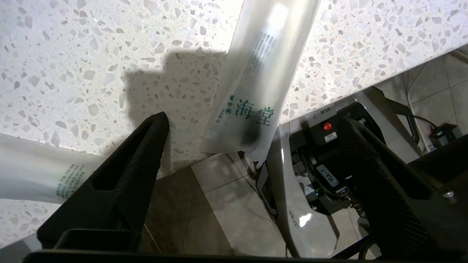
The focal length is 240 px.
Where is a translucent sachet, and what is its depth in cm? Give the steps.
Location: (261, 80)
Endpoints: (225, 64), (290, 85)
Apparent span = √((290 − 225)² + (85 − 64)²) = 68 px
True span ≈ 3.5 cm
Distance = focal length × true span ÷ apparent span = 240 × 3.5 ÷ 68 = 12.4 cm
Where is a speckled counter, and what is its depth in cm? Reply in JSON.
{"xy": [73, 54], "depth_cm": 11.8}
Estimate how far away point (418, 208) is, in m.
0.076
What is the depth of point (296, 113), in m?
0.134
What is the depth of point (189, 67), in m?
0.123
